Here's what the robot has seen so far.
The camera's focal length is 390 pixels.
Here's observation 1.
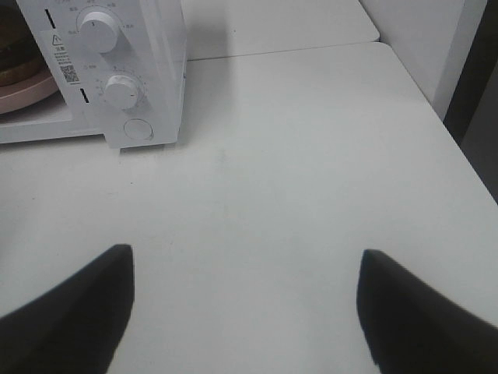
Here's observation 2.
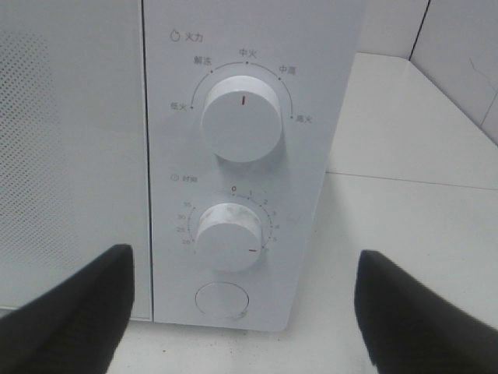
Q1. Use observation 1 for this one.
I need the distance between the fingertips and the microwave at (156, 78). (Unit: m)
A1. The fingertips are 0.370 meters from the microwave at (156, 78).

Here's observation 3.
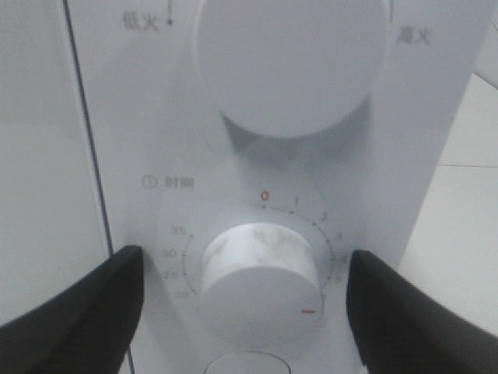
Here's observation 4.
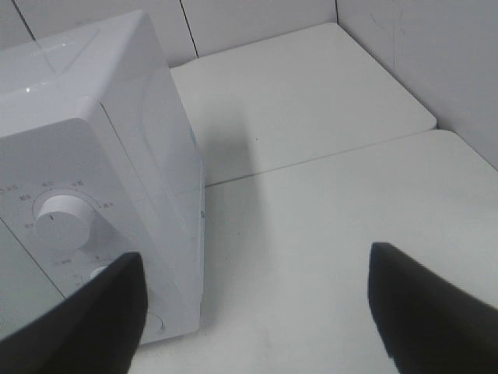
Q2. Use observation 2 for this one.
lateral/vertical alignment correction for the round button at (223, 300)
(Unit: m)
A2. Roughly 0.015 meters left and 0.096 meters down.

